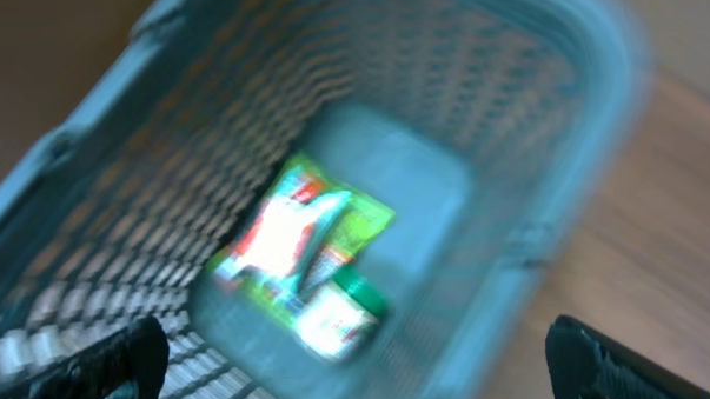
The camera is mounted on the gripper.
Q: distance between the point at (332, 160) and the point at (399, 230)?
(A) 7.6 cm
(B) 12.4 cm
(B) 12.4 cm
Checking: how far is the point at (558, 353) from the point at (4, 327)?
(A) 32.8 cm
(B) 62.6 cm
(A) 32.8 cm
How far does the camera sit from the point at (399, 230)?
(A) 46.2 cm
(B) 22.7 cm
(A) 46.2 cm
